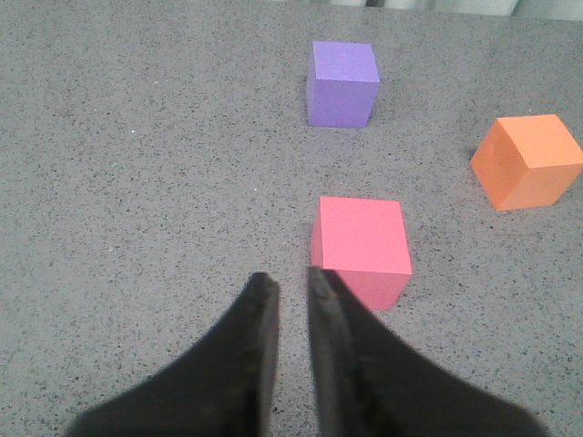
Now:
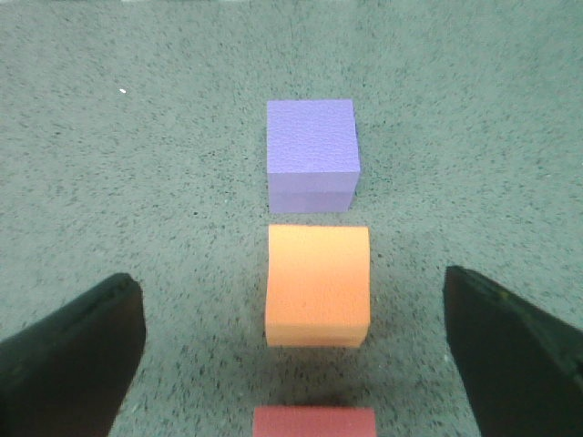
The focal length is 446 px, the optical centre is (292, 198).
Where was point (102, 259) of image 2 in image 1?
[188, 143]
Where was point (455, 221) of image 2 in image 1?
[440, 137]
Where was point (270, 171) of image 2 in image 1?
[318, 78]
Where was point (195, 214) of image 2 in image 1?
[254, 122]
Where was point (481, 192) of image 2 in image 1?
[457, 122]
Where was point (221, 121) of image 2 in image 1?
[269, 70]
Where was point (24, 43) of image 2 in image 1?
[116, 12]
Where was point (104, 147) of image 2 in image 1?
[183, 79]
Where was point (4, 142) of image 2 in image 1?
[107, 71]
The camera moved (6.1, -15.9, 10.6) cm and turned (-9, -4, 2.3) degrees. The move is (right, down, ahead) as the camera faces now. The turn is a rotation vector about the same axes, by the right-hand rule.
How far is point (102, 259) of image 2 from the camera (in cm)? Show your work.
Same point in image 1: (188, 143)
Lens distortion: small
Without the rotation = (188, 143) rotated by (9, 4, -2.3) degrees = (214, 75)
Disparity in y = 75 − 259 = -184 px
Pixels from centre = 75 − 198 = -123 px
Depth = (focal length × move down − pixels from centre × move ahead) / disparity = (446 × (-15.9) − (-123) × 10.6) / (-184) = (-7091.4 − (-1303.8)) / (-184) = -5787.6 / (-184) = 31.5 cm
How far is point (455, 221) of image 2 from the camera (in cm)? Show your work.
Same point in image 1: (440, 137)
Lens distortion: small
Without the rotation = (440, 137) rotated by (9, 4, -2.3) degrees = (477, 54)
Disparity in y = 54 − 221 = -167 px
Pixels from centre = 54 − 198 = -144 px
Depth = (focal length × move down − pixels from centre × move ahead) / disparity = (446 × (-15.9) − (-144) × 10.6) / (-167) = (-7091.4 − (-1526.4)) / (-167) = -5565 / (-167) = 33.3 cm
